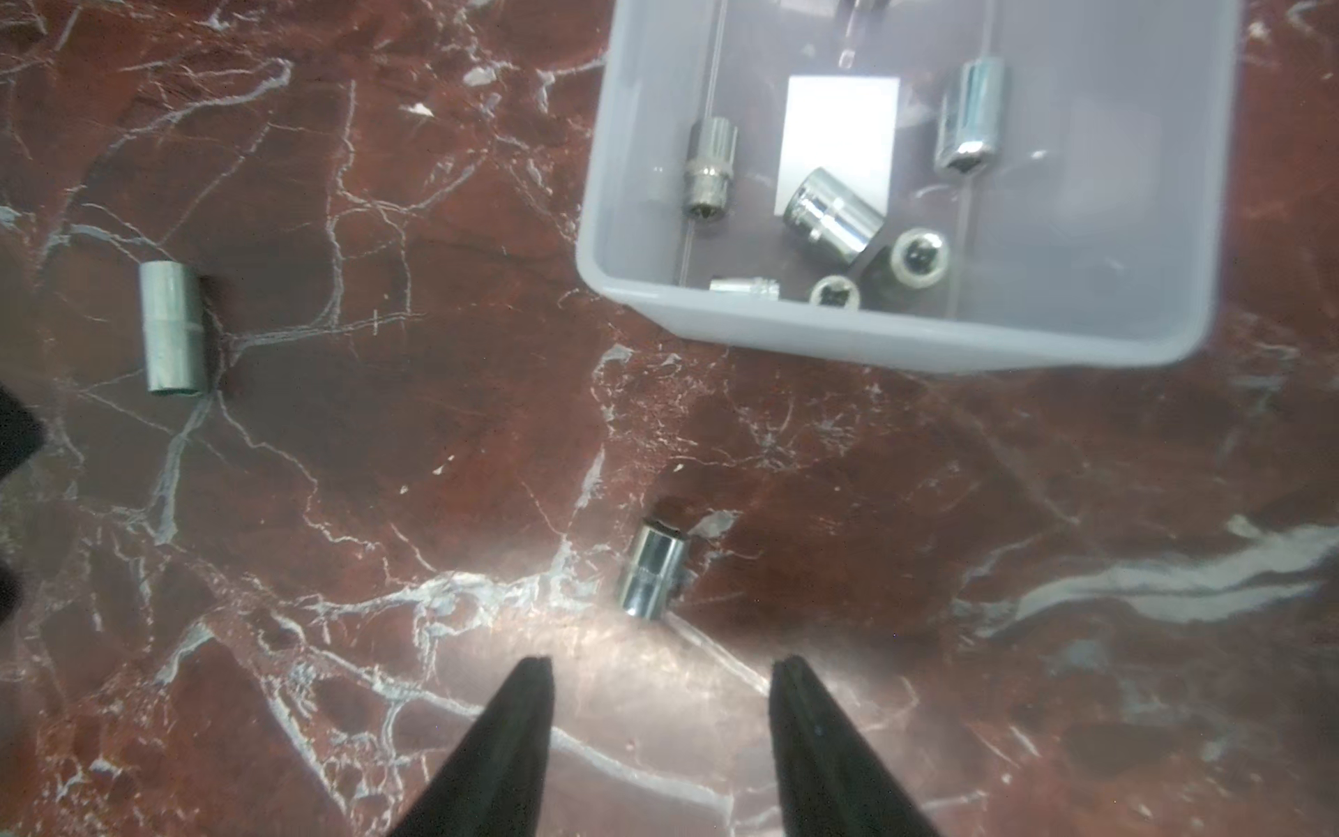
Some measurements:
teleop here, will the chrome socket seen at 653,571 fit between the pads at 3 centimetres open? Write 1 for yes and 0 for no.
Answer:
1
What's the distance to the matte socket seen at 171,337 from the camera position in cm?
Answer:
18.0
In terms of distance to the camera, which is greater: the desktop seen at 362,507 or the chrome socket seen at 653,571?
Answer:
desktop
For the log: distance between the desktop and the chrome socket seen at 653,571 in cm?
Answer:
11.5
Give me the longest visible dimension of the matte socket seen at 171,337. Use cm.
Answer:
4.9
